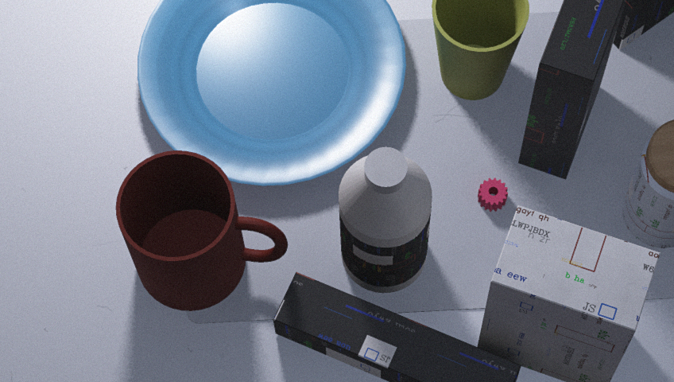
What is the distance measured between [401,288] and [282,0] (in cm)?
27.2

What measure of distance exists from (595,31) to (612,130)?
0.181m

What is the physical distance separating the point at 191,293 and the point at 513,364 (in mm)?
246

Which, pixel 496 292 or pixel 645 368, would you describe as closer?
pixel 496 292

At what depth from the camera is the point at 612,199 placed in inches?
50.46

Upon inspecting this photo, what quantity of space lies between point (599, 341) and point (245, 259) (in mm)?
285

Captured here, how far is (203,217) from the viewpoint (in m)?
1.278

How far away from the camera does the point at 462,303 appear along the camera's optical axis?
49.25 inches

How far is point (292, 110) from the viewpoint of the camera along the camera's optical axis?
1313 millimetres

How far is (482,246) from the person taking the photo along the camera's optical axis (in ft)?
4.162

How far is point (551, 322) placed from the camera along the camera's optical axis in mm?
1117

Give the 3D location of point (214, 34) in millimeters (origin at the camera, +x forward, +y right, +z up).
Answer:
(1341, -102, 130)

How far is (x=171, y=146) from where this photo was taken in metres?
1.285

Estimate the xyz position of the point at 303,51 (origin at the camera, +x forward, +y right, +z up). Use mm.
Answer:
(1333, -28, 116)

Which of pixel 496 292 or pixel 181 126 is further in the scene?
pixel 181 126

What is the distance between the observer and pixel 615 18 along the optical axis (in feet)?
3.752

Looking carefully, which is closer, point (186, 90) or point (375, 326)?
point (375, 326)
